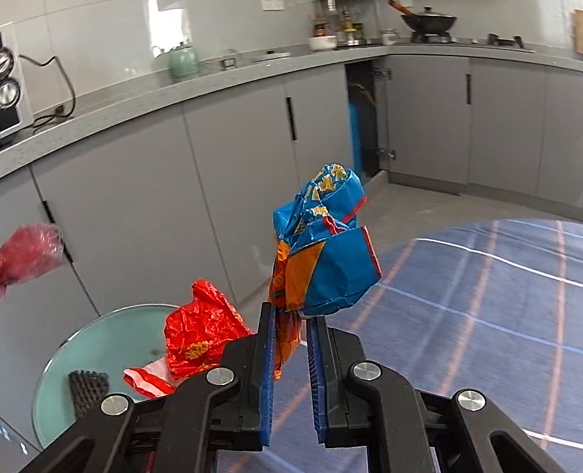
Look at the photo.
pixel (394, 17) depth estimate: 183.7cm.
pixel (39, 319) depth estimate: 58.7cm.
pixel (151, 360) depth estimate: 39.8cm.
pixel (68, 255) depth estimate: 62.5cm.
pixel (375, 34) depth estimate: 198.1cm.
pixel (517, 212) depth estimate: 146.8cm.
